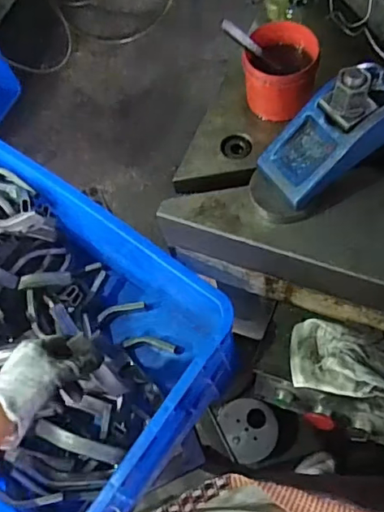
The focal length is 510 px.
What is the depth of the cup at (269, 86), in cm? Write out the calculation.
Edge pixels: (280, 21), (280, 122)
Actual size ≈ 10.9 cm
Apparent size = 122 - 21 = 101 px
Depth = focal length · actual size / apparent size = 510 · 10.9 / 101 = 55.0 cm
